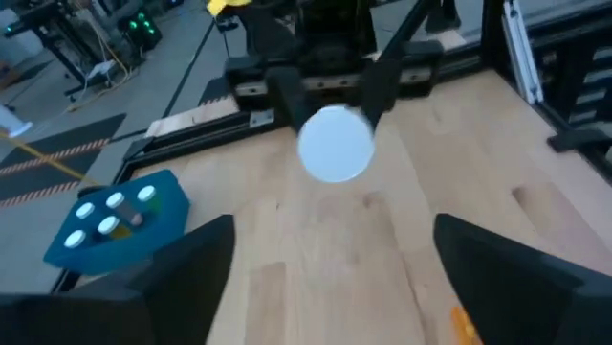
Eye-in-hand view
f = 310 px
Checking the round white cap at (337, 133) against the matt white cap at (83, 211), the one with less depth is the round white cap.
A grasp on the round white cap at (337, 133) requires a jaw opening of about 4.6 centimeters.
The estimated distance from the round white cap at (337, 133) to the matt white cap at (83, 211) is 49.3 centimeters.
